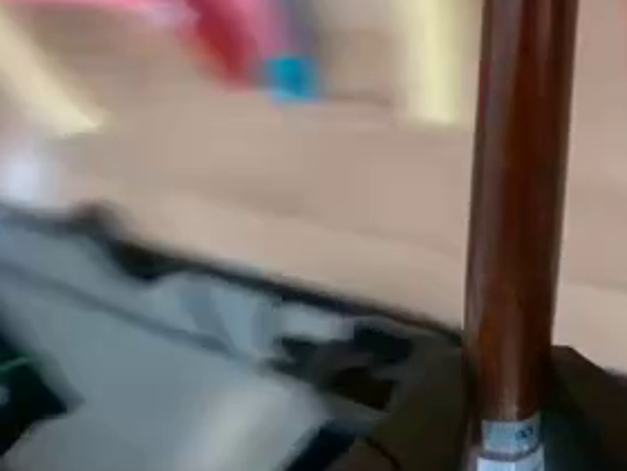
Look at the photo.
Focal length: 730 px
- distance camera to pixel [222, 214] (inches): 13.7
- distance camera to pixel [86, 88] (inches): 13.3
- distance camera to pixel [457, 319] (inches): 11.9
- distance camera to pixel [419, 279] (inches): 11.7
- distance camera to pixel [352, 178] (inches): 11.0
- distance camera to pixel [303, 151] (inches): 11.2
